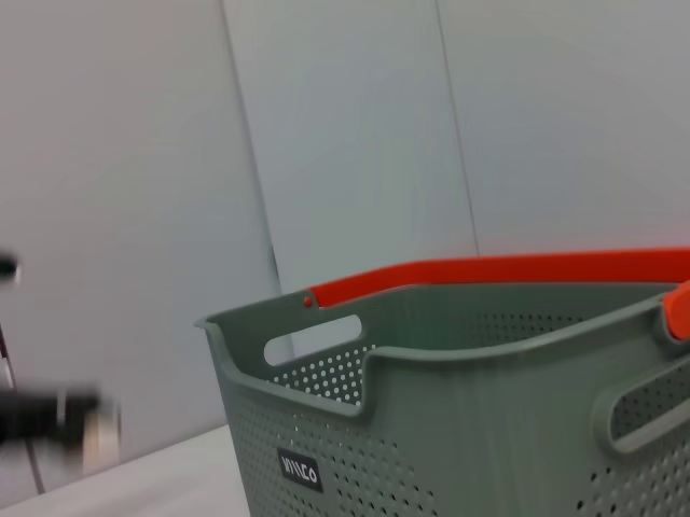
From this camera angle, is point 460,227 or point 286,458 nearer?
point 286,458

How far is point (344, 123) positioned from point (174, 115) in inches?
10.42

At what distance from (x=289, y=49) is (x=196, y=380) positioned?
45.4 centimetres

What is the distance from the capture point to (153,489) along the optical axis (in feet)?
2.352

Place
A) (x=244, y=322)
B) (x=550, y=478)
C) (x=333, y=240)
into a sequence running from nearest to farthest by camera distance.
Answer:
(x=550, y=478), (x=244, y=322), (x=333, y=240)

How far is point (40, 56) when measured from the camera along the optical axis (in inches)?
31.35

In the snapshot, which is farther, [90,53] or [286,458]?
[90,53]

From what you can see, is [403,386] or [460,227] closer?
[403,386]

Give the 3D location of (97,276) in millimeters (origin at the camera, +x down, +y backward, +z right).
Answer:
(20, -828, -320)

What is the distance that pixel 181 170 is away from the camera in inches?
34.85

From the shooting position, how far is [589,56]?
1.618ft

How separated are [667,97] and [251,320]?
0.381m

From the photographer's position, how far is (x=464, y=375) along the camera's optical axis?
0.947 ft

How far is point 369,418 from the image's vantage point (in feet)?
1.137

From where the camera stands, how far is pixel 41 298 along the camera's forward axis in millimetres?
794

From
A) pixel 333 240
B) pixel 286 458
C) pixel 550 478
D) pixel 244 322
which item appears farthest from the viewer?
pixel 333 240

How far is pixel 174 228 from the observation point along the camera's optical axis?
88.0cm

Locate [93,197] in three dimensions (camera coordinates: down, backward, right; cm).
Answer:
(-7.9, -82.6, -32.4)

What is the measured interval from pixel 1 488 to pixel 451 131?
0.651m

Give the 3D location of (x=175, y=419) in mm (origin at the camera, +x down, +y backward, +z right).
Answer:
(213, -875, -235)

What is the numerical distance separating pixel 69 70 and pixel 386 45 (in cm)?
40.7

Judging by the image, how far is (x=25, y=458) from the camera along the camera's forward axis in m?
0.782

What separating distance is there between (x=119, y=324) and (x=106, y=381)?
73 mm
